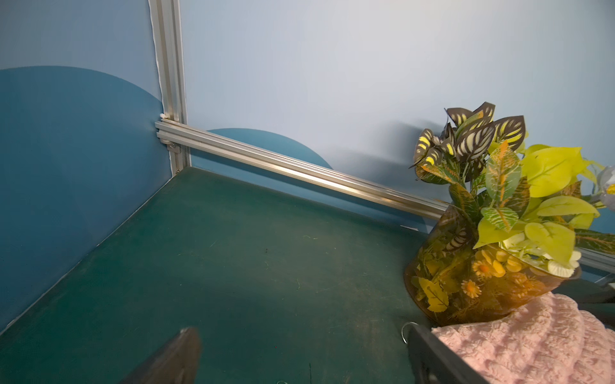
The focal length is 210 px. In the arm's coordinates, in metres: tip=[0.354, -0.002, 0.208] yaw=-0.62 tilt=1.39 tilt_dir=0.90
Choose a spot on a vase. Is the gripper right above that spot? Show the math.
Vase: at (466, 286)
Spot straight below the gripper: below the picture
Offset right in the picture ≈ 0.270 m
Offset up in the picture ≈ 0.134 m
Picture right, in the arm's axes = (cos(yaw), sin(yaw)) = (cos(-0.62), sin(-0.62)) = (0.814, -0.581)
Picture up, in the arm's axes = (-sin(yaw), cos(yaw)) = (0.581, 0.814)
Move = offset right · picture right + offset up · picture up = 0.270 · (0.814, -0.581) + 0.134 · (0.581, 0.814) = (0.298, -0.048) m
Target = tip + move = (0.354, -0.002) + (0.298, -0.048) = (0.652, -0.050) m
Distance to move = √(0.298² + (-0.048)²) = 0.302 m
Lined up (within 0.02 m)? 0.302 ≥ 0.02, so no
